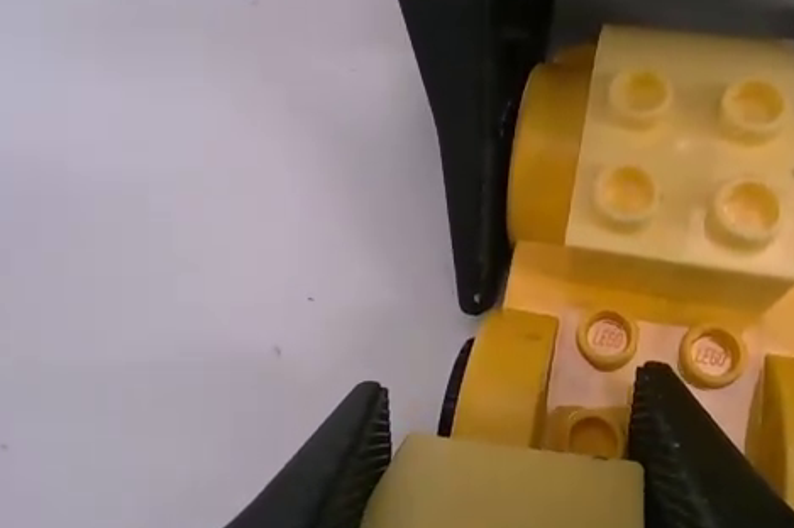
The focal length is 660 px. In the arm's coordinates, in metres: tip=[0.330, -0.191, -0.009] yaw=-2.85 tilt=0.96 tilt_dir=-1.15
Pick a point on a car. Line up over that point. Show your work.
Car: pixel (688, 149)
Where the gripper would land: (491, 413)
Offset right in the picture: about 0.032 m
Offset up in the picture: about 0.034 m
Picture right, in the arm's axes = (cos(yaw), sin(yaw)) = (cos(-2.85), sin(-2.85)) = (-0.958, -0.287)
Picture up, in the arm's axes = (-sin(yaw), cos(yaw)) = (0.287, -0.958)
Move = offset right * picture right + offset up * picture up = 0.032 * (-0.958, -0.287) + 0.034 * (0.287, -0.958) = (-0.021, -0.042) m
Goal = tip + move = (0.330, -0.191) + (-0.021, -0.042) = (0.309, -0.233) m
Distance to move = sqrt((-0.021)^2 + (-0.042)^2) = 0.047 m
Lined up before the move (within 0.02 m)? 0.047 >= 0.02, so no
